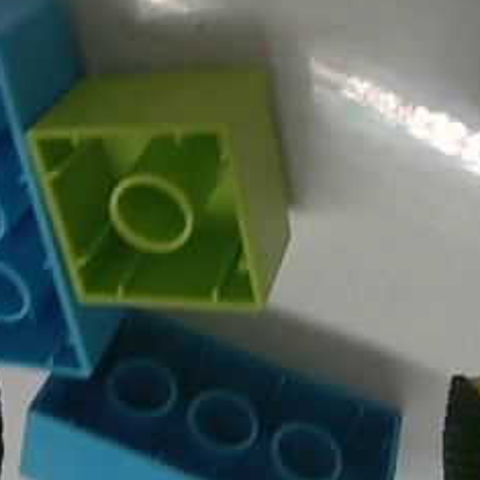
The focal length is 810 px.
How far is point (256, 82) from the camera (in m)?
0.123
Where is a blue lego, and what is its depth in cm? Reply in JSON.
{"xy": [254, 464], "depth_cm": 13.9}
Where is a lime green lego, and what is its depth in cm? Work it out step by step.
Pixel: (160, 168)
Opposite edges: (45, 201), (283, 186)
Span in pixels = √((283 - 45)² + (201 - 186)²) = 238 px
True span ≈ 3.7 cm
Distance from the camera = focal length × true span / span in pixels = 810 × 3.7 / 238 = 12.6 cm
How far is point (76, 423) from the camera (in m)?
0.137
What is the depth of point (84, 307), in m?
0.135
